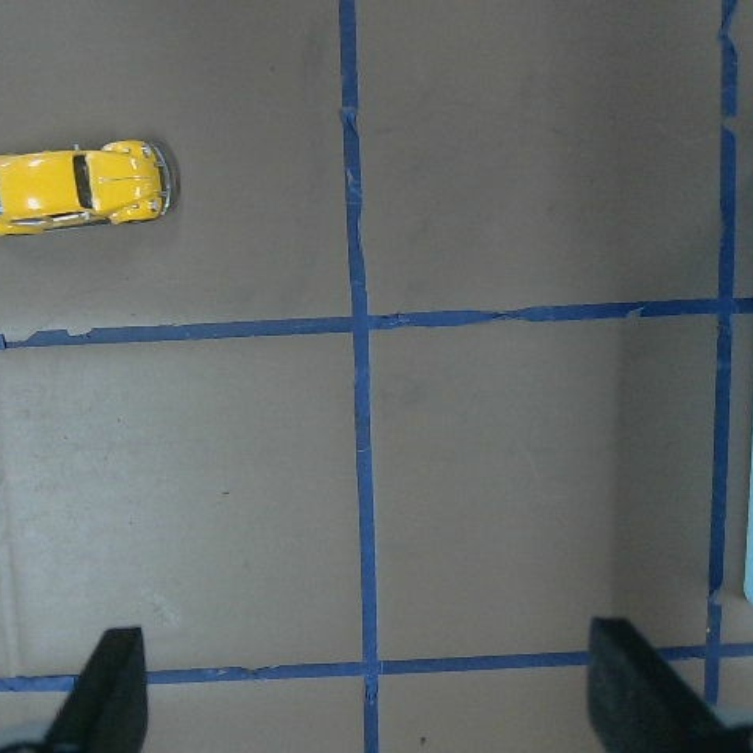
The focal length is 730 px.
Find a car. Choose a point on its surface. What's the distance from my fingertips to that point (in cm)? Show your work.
Where the fingertips would meet: pixel (361, 641), depth ≈ 16.0 cm
Car: pixel (19, 195), depth ≈ 44.1 cm
Forward = object depth - fingertip depth = 44.1 - 16.0 = 28.1 cm
Right of the fingertips ≈ -18.6 cm
Down from the fingertips ≈ -16.9 cm
Distance = sqrt(forward^2 + right^2 + down^2) = sqrt(28.1^2 + (-18.6)^2 + (-16.9)^2) = 37.7 cm
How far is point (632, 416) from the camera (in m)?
0.48
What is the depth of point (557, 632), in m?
0.51
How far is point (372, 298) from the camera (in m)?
0.47
